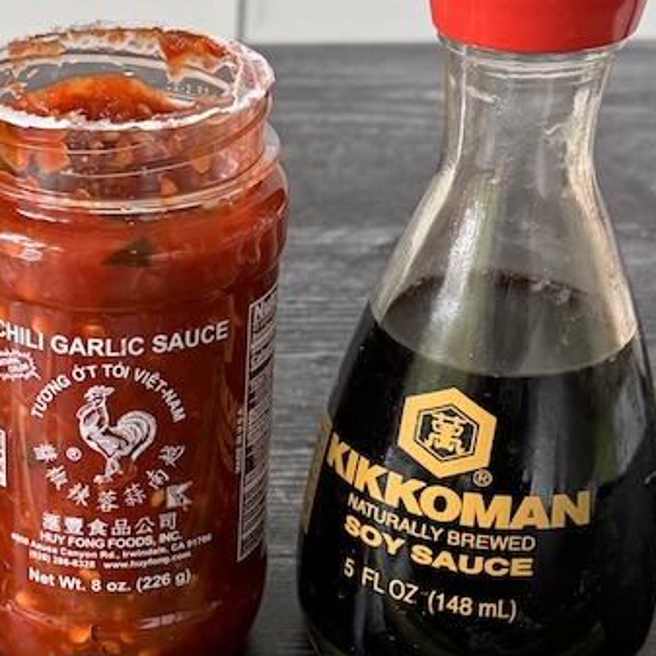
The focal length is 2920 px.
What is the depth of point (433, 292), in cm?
51.4
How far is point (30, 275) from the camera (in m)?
0.497
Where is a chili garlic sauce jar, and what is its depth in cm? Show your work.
Pixel: (113, 341)
Edges: (113, 32), (113, 651)
Size in pixels = 651 - 32 = 619 px
True size ≈ 10.8 cm
Depth = focal length × true size / size in pixels = 2920 × 10.8 / 619 = 50.9 cm
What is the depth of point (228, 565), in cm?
53.1
